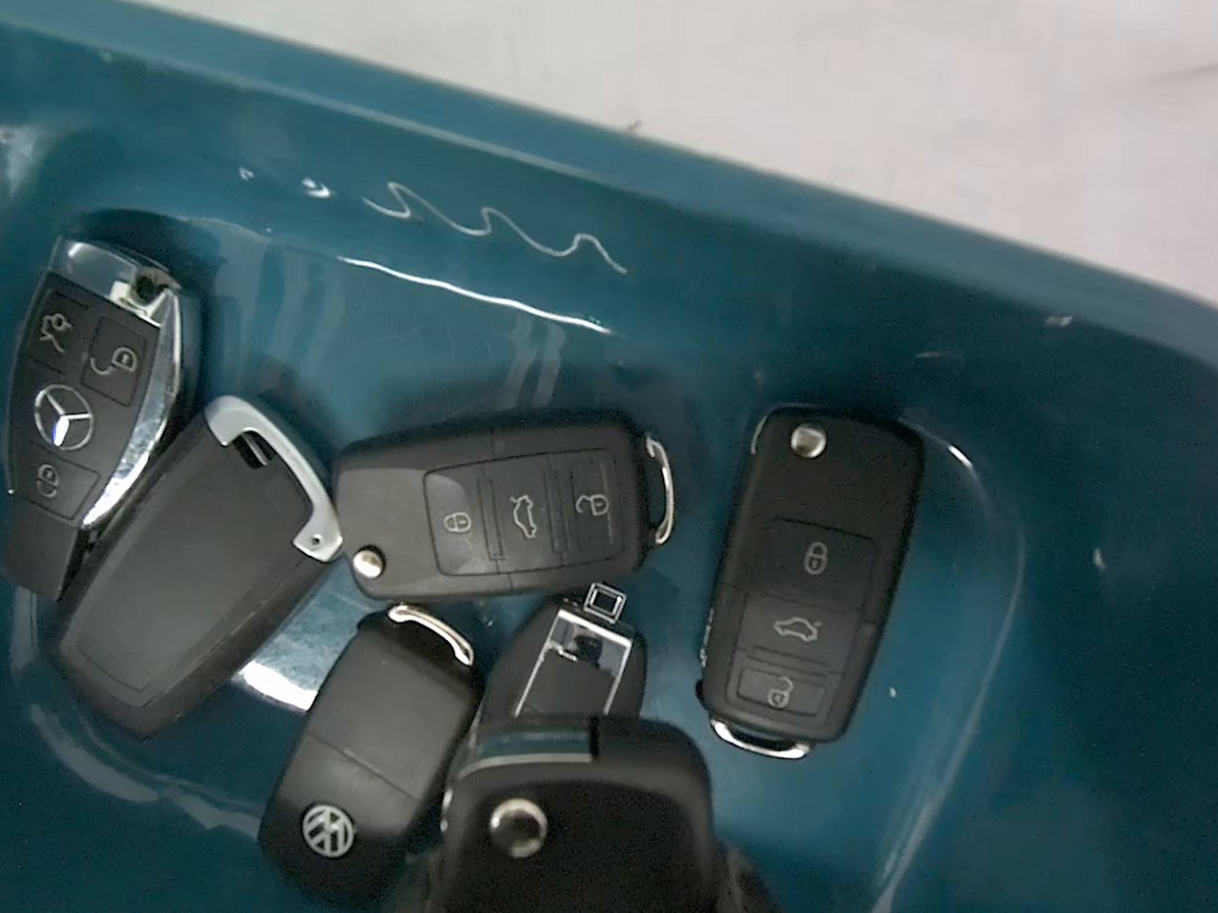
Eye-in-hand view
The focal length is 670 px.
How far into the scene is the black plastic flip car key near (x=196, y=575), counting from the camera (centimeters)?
14.3 centimeters

